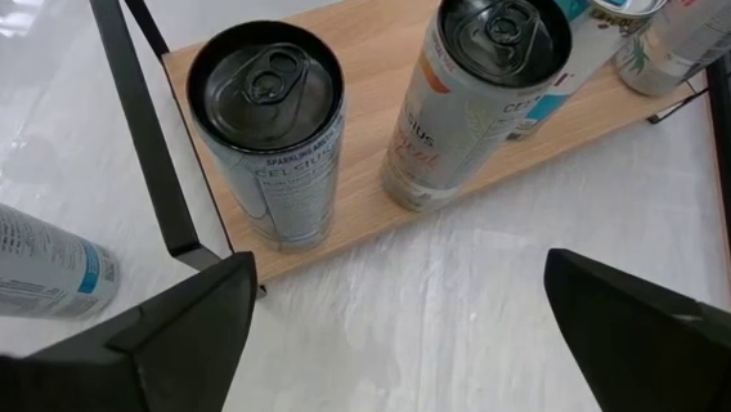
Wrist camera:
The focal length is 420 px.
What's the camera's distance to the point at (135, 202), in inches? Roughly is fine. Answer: 13 in
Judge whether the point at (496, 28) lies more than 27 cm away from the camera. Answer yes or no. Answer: no
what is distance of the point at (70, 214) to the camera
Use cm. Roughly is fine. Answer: 32 cm
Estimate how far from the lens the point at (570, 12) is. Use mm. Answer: 214 mm
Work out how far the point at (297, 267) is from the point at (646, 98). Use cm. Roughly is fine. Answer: 32 cm
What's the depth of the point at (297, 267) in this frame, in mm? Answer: 286 mm
